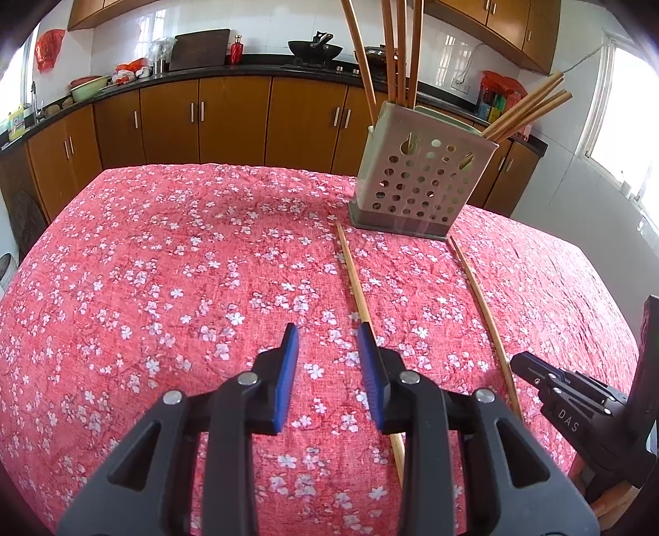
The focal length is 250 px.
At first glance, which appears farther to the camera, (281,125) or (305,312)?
(281,125)

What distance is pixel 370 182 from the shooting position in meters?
0.24

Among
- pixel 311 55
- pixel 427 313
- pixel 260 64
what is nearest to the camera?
pixel 427 313

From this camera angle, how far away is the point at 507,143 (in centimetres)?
122.2

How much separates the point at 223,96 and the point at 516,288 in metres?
1.36

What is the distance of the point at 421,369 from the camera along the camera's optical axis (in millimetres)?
170

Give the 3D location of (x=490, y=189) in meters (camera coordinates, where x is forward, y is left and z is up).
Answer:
(1.484, -1.160, 0.575)

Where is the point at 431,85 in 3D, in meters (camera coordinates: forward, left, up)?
(1.421, -0.779, 1.389)

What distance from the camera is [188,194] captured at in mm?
271

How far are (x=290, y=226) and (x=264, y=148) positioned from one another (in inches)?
45.88

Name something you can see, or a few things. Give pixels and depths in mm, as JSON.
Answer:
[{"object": "red flowered tablecloth", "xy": [185, 268], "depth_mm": 195}, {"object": "perforated grey utensil holder", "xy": [420, 181], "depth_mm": 240}]

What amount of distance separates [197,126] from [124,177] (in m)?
1.04

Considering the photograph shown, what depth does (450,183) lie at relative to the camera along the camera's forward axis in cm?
23.9

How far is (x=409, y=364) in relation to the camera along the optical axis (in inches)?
6.76

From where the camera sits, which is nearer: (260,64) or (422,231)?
(422,231)

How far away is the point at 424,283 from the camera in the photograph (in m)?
0.23

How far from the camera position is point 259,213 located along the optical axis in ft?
0.87

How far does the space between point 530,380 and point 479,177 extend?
0.692 ft
